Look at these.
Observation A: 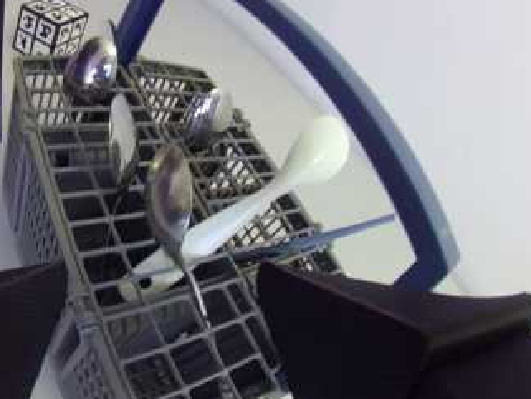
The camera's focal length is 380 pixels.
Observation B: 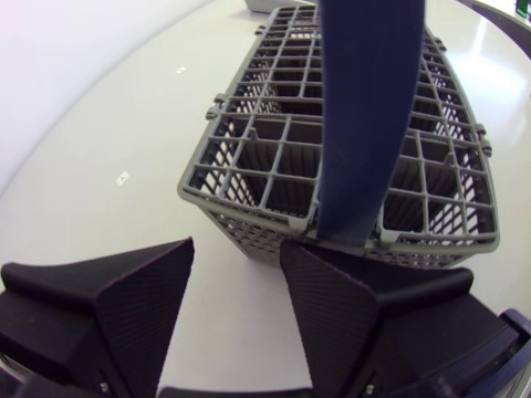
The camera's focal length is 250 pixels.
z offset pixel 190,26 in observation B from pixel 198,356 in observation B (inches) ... 13
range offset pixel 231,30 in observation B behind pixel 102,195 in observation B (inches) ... 6
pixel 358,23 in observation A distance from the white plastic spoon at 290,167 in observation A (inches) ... 22
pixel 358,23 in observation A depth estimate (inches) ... 24
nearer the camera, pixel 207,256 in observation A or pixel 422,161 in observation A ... pixel 207,256 in observation A
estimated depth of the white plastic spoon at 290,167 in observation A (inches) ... 7
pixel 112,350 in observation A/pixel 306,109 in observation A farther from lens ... pixel 306,109 in observation A
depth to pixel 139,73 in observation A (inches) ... 8
